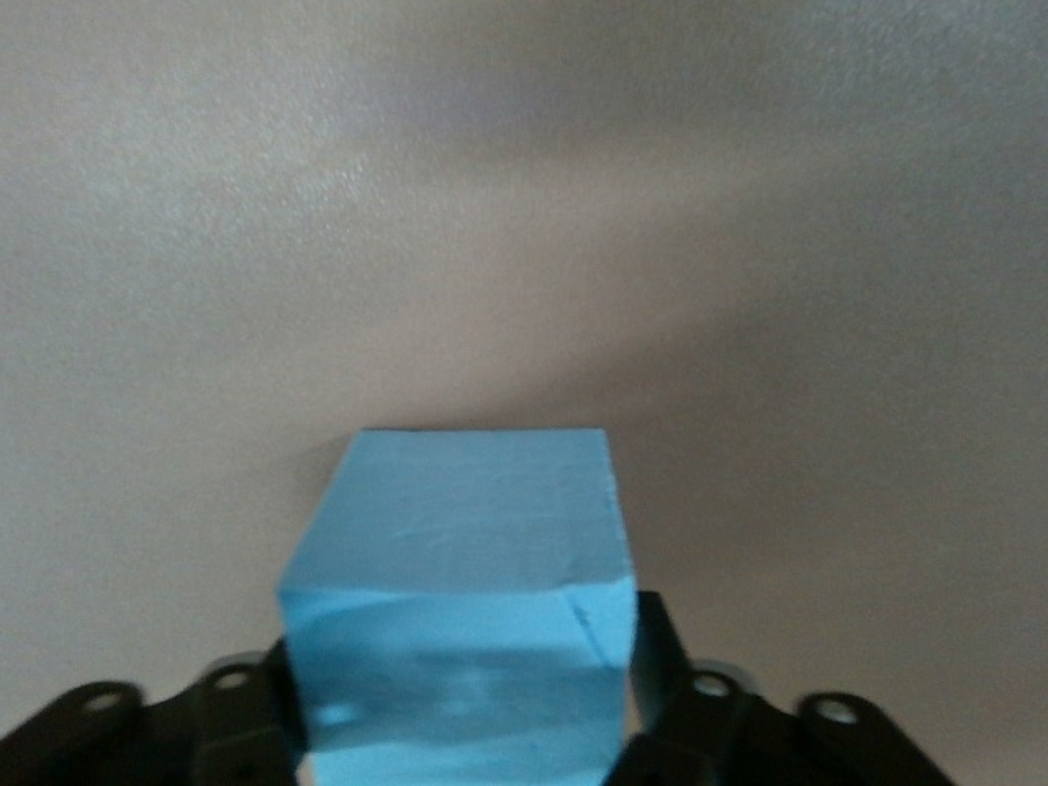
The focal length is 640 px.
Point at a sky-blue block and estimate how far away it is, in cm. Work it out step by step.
Position in the image: (456, 593)
Edge pixels: (282, 607), (634, 607)
Size in the image = 634 − 282 = 352 px
True size ≈ 5.8 cm
Depth = focal length × true size ÷ size in the image = 640 × 5.8 ÷ 352 = 10.5 cm
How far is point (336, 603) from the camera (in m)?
0.10
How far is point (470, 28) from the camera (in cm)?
11.9
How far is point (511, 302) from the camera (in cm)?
14.0
